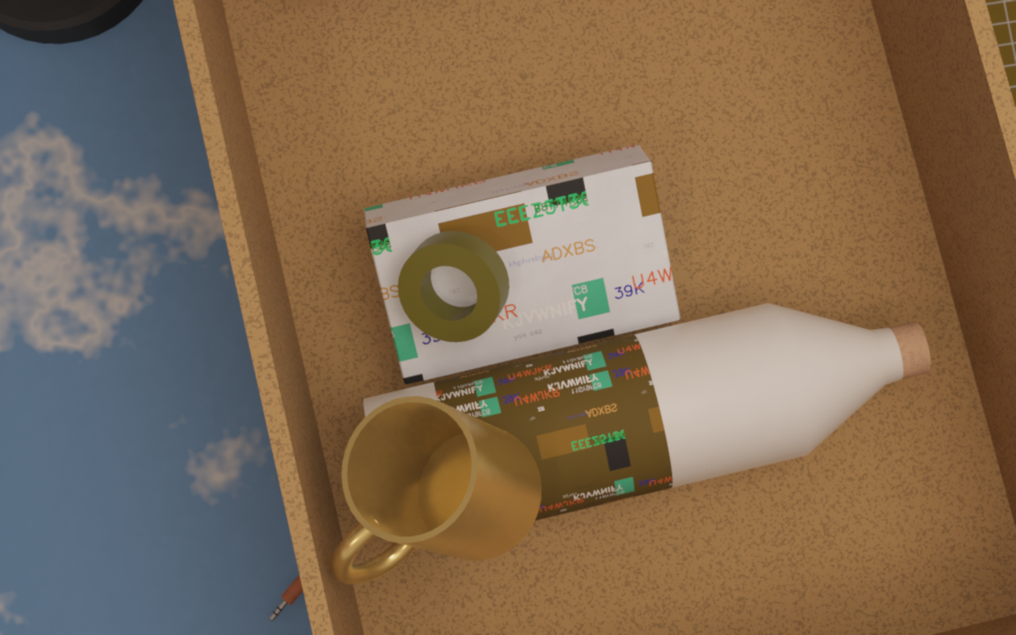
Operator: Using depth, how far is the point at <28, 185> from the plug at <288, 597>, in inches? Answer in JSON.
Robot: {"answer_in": 11.4}
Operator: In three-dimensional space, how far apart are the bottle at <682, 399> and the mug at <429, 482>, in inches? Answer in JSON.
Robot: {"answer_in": 5.6}
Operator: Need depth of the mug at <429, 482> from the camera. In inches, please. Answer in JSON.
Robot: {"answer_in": 37.3}
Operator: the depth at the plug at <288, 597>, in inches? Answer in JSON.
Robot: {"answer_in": 40.5}
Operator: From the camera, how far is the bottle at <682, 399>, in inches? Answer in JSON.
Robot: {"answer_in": 37.8}
